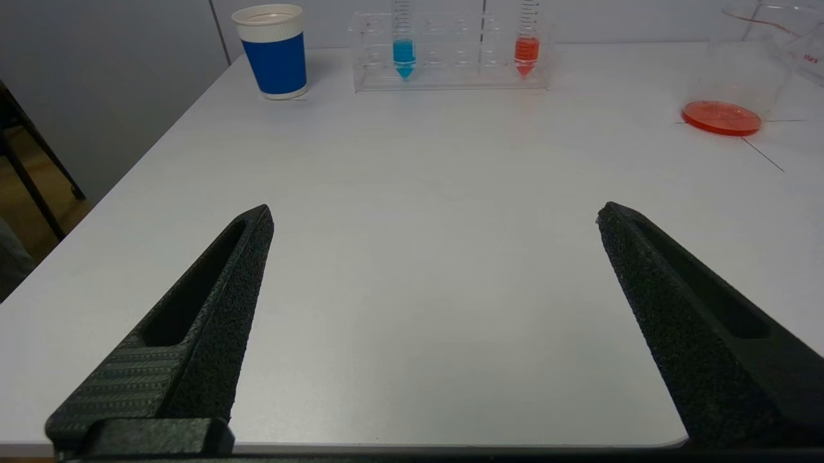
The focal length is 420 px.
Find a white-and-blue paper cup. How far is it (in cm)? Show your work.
Position in the image: (270, 23)
Edge pixels: (246, 53), (305, 50)
Size in the image = sqrt((305 - 246)**2 + (53 - 50)**2) = 59 px
Real size ~ 6.5 cm
Depth = focal length * real size / size in the image = 420 * 6.5 / 59 = 46.3 cm
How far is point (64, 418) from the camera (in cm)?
6.1
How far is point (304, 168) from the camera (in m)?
0.388
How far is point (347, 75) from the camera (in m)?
0.557
